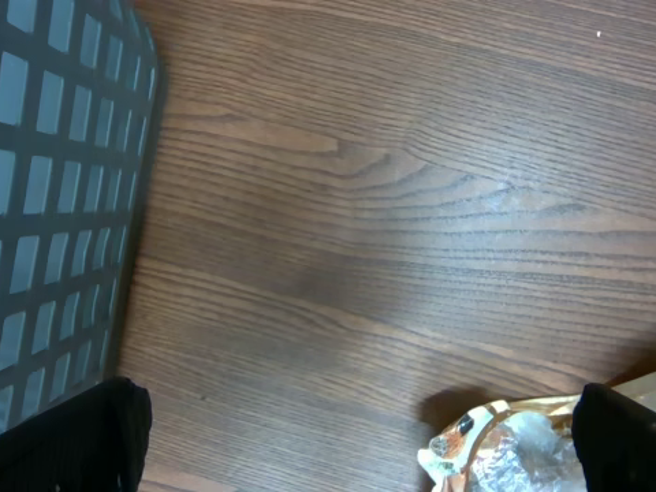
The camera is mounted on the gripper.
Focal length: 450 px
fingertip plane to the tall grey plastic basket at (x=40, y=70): 13.2 cm
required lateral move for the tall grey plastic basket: Left
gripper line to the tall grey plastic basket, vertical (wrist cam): Up by 5.8 cm
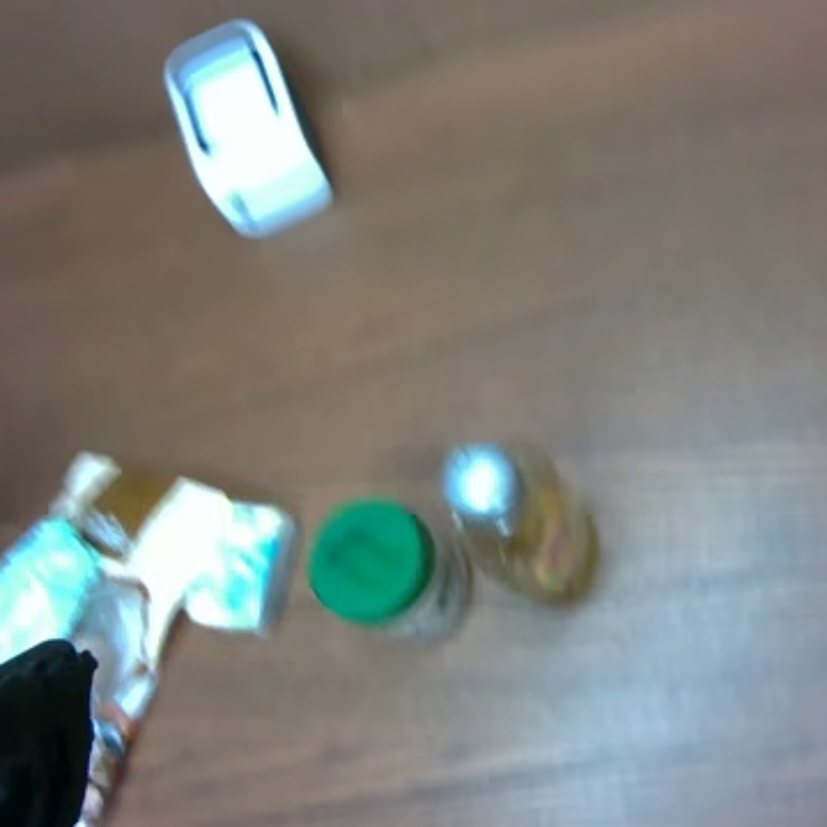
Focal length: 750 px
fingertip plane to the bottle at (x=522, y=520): 19.4 cm
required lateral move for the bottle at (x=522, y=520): Right
